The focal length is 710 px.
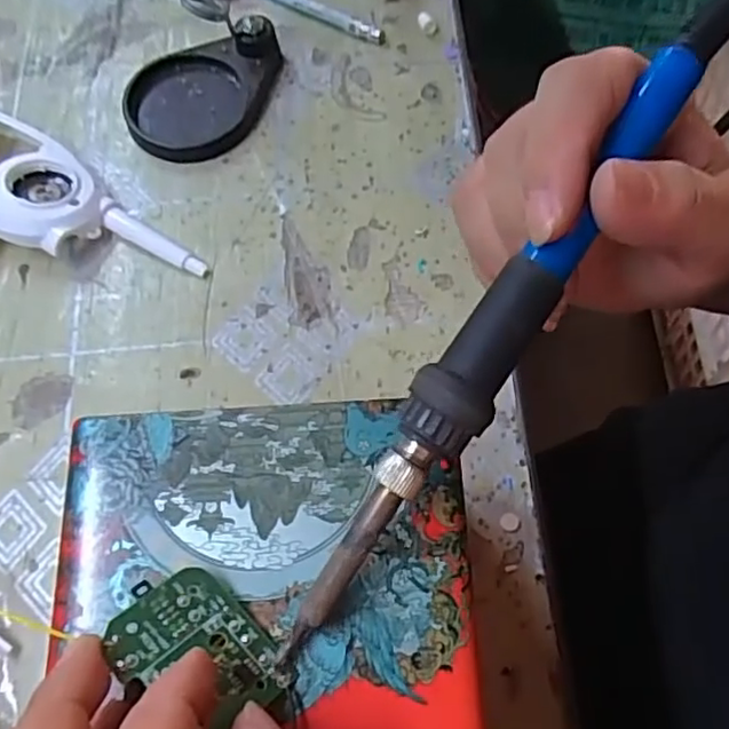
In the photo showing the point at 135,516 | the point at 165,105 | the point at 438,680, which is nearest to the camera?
the point at 438,680

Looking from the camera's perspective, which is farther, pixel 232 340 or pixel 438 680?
pixel 232 340

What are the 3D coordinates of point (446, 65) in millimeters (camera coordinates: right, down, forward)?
(48, -162, 412)

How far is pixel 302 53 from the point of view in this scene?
0.424 metres

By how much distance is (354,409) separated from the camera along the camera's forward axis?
21.7 cm

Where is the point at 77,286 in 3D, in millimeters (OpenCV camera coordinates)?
(-137, -33, 360)

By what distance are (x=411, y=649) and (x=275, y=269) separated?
0.714ft

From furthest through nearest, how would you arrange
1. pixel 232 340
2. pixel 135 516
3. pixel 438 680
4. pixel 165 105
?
pixel 165 105 > pixel 232 340 > pixel 135 516 > pixel 438 680

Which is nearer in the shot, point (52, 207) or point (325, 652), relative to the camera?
point (325, 652)

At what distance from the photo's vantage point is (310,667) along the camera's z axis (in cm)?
18.4

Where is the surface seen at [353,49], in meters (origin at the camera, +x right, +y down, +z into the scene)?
(-0.004, -0.171, 0.419)

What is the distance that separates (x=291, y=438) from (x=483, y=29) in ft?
2.220

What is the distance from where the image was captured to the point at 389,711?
0.177 metres

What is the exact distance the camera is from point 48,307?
35.5 cm

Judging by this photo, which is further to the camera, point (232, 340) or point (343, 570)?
point (232, 340)

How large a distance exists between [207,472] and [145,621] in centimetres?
4.7

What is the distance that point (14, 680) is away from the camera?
10.86 inches

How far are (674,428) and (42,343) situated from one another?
376mm

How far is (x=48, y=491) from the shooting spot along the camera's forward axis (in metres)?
0.312

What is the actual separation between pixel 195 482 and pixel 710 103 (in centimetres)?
88.3

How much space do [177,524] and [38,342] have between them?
180mm

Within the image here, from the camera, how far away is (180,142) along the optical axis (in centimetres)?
39.0

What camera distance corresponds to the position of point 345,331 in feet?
1.108
